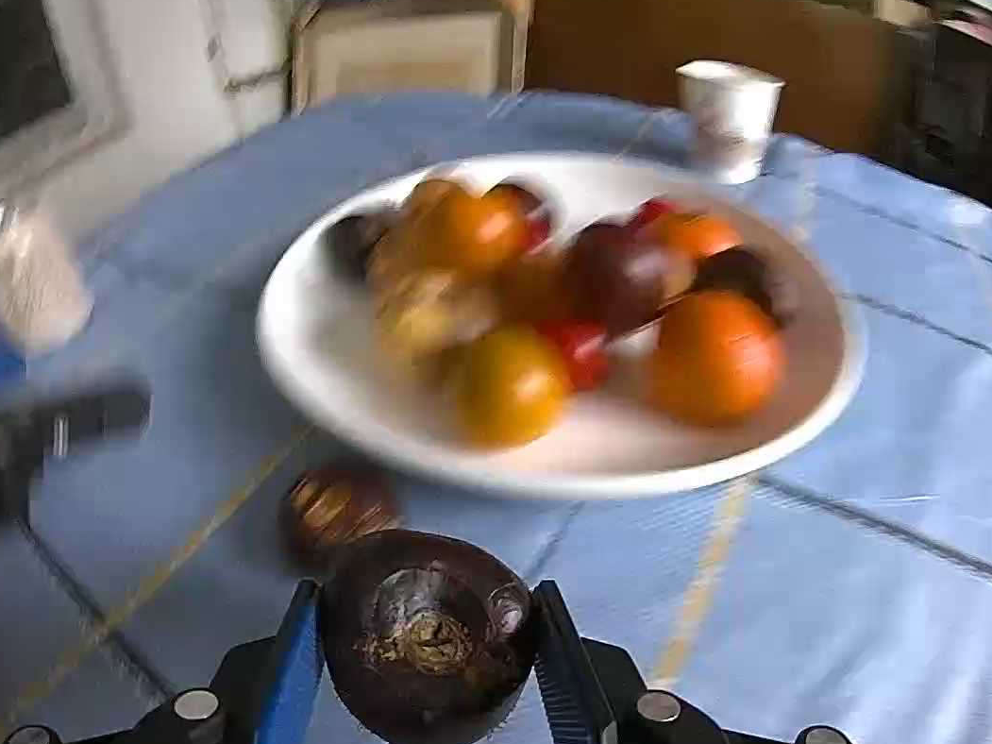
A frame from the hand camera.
**Question:** To make space for a caption beside the paper cup at (733, 101), away from the dark red fruit at (424, 621), should the image be padded on the right or left edge?
**Answer:** right

**Question:** The arm must reach the paper cup at (733, 101), starting from the dark red fruit at (424, 621); which direction across the image is that, right or left?
**Answer:** right

**Question:** If the dark red fruit at (424, 621) and the paper cup at (733, 101) swapped places, would the dark red fruit at (424, 621) end up farther from the camera than it is now?
**Answer:** yes

**Question:** If this photo were flipped upside down, would the dark red fruit at (424, 621) appear above the paper cup at (733, 101)?
**Answer:** yes

